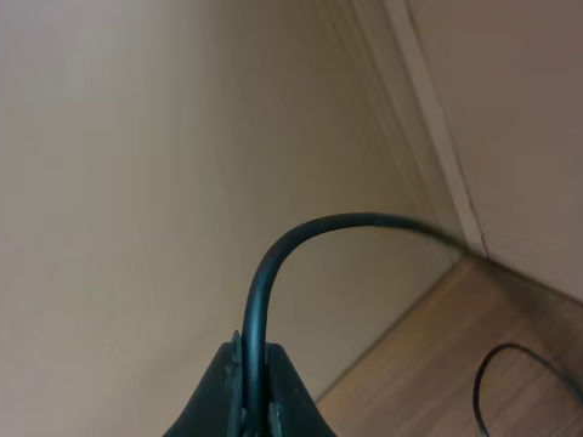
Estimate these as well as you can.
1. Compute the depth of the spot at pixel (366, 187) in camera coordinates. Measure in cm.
51.0
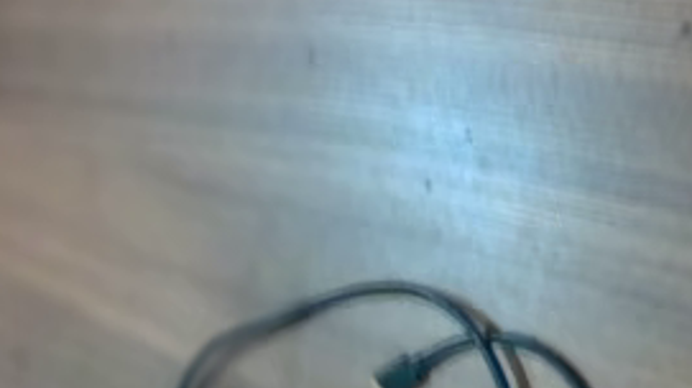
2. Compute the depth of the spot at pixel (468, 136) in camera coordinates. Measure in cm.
39.9
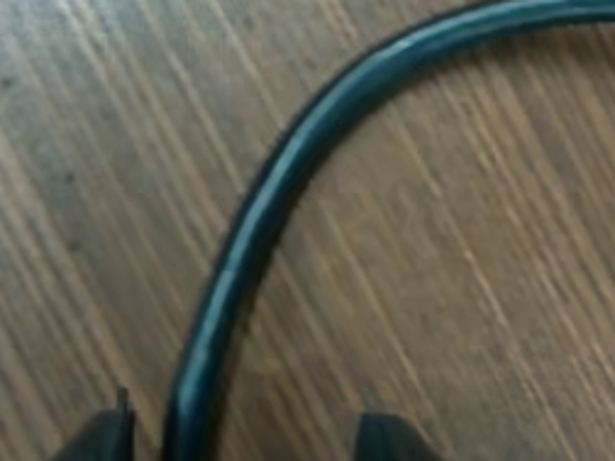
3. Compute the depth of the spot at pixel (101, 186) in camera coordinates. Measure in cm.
10.8
